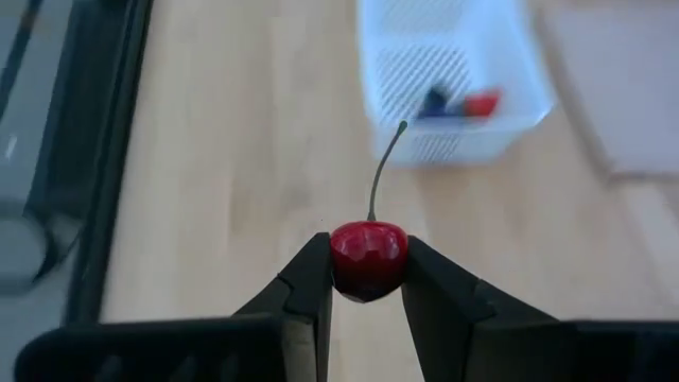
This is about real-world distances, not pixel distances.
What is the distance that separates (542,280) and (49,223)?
1.556 ft

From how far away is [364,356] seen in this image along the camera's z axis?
0.934ft

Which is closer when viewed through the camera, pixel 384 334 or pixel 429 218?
pixel 384 334

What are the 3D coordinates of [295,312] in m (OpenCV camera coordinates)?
(-0.008, 0.021, 0.061)

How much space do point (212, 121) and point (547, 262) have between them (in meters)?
0.367

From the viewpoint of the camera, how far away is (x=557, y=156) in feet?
1.146

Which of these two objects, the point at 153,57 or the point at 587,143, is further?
the point at 153,57

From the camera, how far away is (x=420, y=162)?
13.84 inches

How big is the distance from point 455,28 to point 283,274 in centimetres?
42.0

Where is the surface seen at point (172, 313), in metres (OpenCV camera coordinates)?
(-0.151, 0.106, 0.303)

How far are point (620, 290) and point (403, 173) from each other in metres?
0.216

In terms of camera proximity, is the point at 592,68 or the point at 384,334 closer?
the point at 384,334

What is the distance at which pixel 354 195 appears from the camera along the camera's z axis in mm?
340

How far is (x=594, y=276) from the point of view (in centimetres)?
30.3

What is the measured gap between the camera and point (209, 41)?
42.7cm

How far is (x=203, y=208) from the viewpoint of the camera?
341mm

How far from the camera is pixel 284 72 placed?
0.405 metres

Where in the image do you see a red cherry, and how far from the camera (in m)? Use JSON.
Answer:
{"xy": [369, 258], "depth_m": 0.092}
